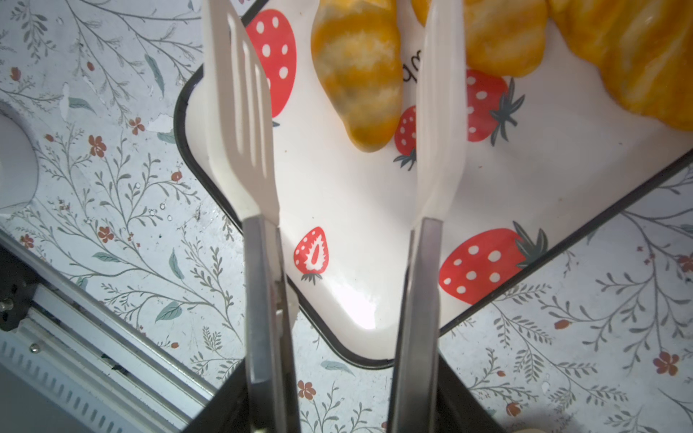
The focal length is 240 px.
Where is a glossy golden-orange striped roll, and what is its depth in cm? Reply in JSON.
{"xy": [354, 38], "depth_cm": 14.8}
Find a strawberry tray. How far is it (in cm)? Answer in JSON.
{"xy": [566, 158], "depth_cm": 17.4}
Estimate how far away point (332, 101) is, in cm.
16.5
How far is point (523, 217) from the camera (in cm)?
18.3
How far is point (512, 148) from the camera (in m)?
0.18
